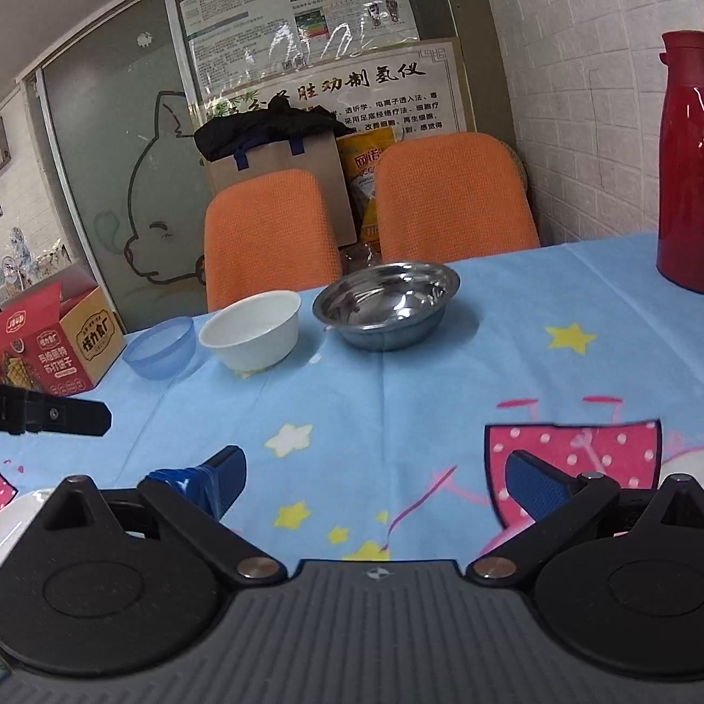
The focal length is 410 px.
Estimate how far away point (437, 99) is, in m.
1.175
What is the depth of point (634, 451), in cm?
21.8
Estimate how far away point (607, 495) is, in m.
0.077
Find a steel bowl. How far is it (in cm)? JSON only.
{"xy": [386, 305], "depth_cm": 42.8}
